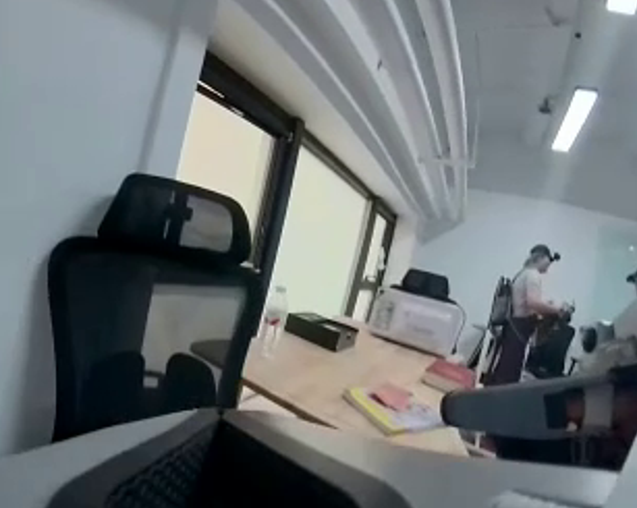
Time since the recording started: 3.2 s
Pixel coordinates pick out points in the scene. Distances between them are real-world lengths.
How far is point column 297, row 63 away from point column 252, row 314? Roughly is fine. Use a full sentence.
The vector from point column 297, row 63 to point column 252, row 314 has a length of 100 cm.

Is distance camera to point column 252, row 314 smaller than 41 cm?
No

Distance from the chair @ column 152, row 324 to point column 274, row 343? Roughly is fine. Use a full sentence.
Between point column 274, row 343 and the chair @ column 152, row 324, the distance is 42 cm.

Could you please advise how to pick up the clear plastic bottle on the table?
Grip it gently around the middle, keeping it upright.

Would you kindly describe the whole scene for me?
This is a tilted view of an office-like room with white walls, dark-framed windows and pipes running along the ceiling. A black mesh chair stands on the left beside a light wooden table holding a bottle, a dark box, some books and a white boxy object. In the background, a person wearing a dark cap and a light top is standing.

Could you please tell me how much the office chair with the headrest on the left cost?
Sorry, the photo can't show that.

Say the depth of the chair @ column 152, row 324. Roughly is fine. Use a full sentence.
The depth of the chair @ column 152, row 324 is 62 cm.

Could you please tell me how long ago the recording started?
The recording started 3.2 seconds ago.

